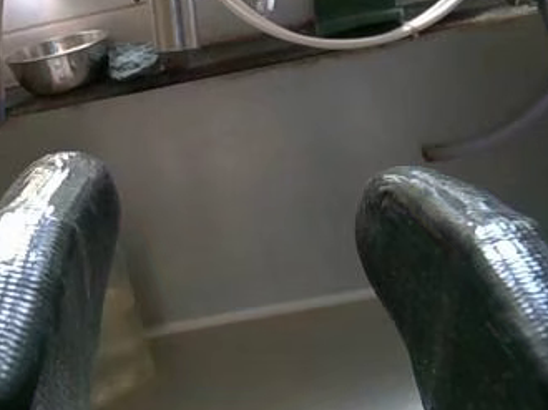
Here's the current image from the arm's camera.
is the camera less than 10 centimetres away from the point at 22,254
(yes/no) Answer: yes
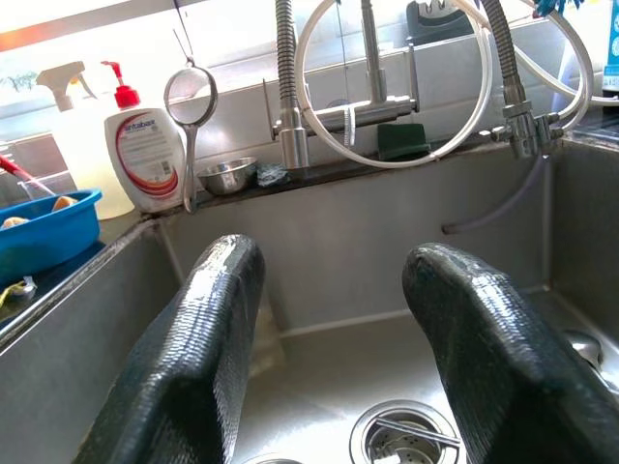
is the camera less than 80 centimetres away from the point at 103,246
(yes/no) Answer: yes
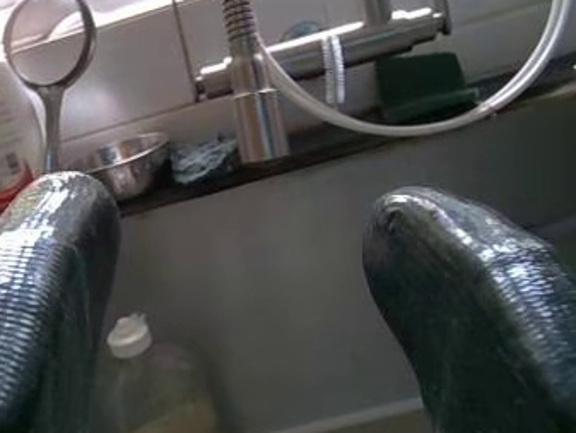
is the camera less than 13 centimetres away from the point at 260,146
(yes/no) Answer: no
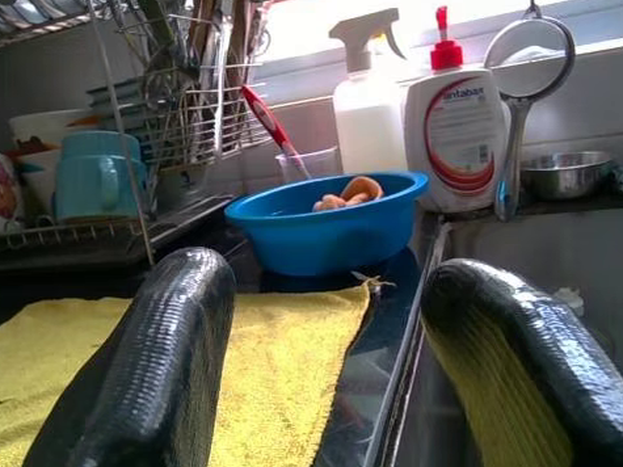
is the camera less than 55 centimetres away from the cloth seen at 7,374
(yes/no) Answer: yes
